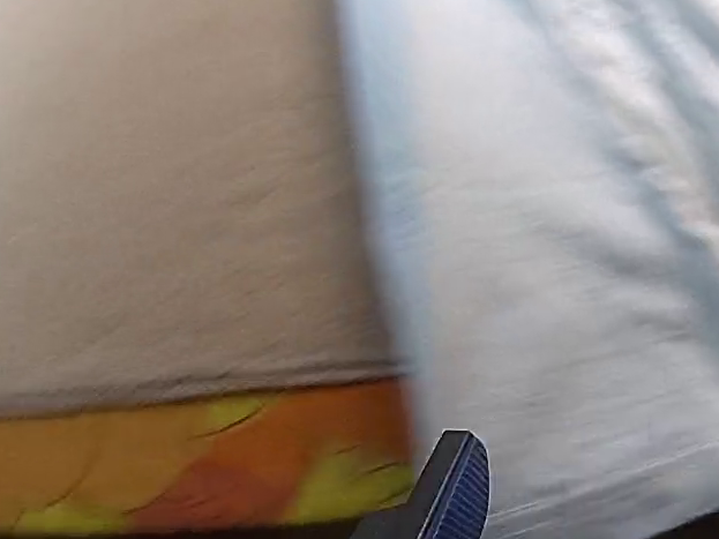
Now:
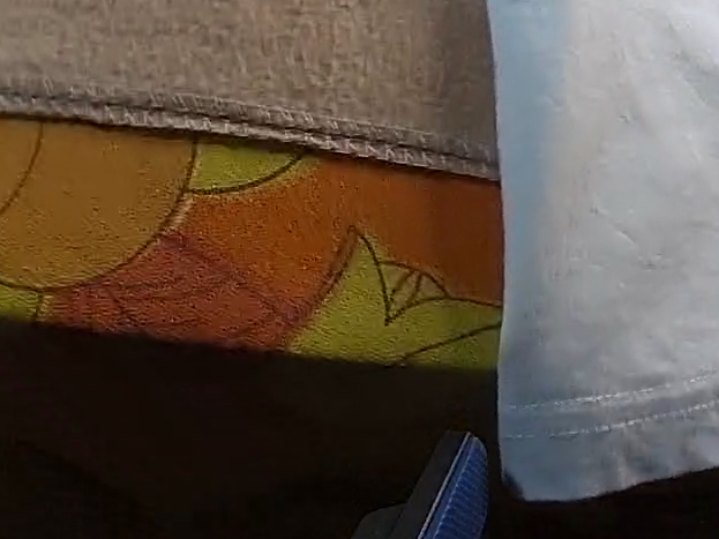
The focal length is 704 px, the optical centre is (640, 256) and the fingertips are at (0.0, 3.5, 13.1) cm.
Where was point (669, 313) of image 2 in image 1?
[560, 435]
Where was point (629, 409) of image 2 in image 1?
[536, 514]
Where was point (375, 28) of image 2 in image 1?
[309, 288]
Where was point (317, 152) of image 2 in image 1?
[282, 389]
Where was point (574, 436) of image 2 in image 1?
out of view
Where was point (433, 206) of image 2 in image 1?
[371, 403]
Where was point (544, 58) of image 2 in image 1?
[421, 275]
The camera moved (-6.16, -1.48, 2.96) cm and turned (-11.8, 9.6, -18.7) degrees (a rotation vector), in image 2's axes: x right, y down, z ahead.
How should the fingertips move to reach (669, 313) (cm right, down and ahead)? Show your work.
Same point in image 1: (560, 435)
Lens distortion: small
Without the rotation = (560, 435) rotated by (11.8, -9.6, 18.7) degrees = (411, 238)
Parallax in x = 411 − 669 = -258 px
Pixels from centre = 411 − 640 = -229 px
Depth = (focal length × move right − pixels from centre × move ahead) ÷ parallax = (704 × (-6.16) − (-229) × 2.96) ÷ (-258) = (-4336.64 − (-677.84)) ÷ (-258) = -3658.8 ÷ (-258) = 14.2 cm
Right of the camera = (x − centre x) × depth ÷ focal length = (669 − 640) × 14.2 ÷ 704 = 0.6 cm
Down from the camera = (y − centre y) × depth ÷ focal length = (313 − 256) × 14.2 ÷ 704 = 1.1 cm
From the fingertips = (right, down, depth) − fingertips = (0.6, 1.1, 14.2) − (0.0, 3.5, 13.1) = (0.6, -2.4, 1.1) cm
Between the fingers? no
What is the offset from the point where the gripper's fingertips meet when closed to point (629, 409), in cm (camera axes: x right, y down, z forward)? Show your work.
Same point in image 1: (536, 514)
Lens distortion: large, but it mostly cancels out here
Without the rotation = (536, 514) rotated by (11.8, -9.6, 18.7) degrees = (366, 304)
Parallax in x = 366 − 629 = -263 px
Pixels from centre = 366 − 640 = -274 px
Depth = (focal length × move right − pixels from centre × move ahead) ÷ parallax = (704 × (-6.16) − (-274) × 2.96) ÷ (-263) = (-4336.64 − (-811.04)) ÷ (-263) = -3525.6 ÷ (-263) = 13.4 cm
Right of the camera = (x − centre x) × depth ÷ focal length = (629 − 640) × 13.4 ÷ 704 = -0.2 cm
Down from the camera = (y − centre y) × depth ÷ focal length = (409 − 256) × 13.4 ÷ 704 = 2.9 cm
From the fingertips = (right, down, depth) − fingertips = (-0.2, 2.9, 13.4) − (0.0, 3.5, 13.1) = (-0.2, -0.6, 0.3) cm
Between the fingers? yes
